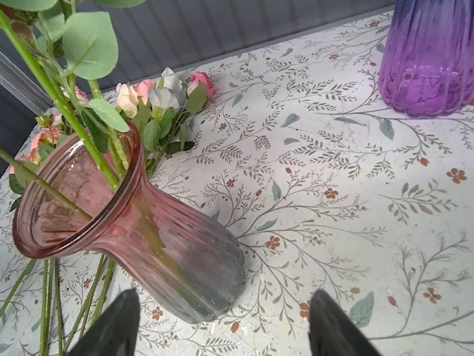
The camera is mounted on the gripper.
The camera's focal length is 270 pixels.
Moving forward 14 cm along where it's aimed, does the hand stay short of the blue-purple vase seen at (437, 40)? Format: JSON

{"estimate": true}

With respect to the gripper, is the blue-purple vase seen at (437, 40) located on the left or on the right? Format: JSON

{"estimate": "right"}

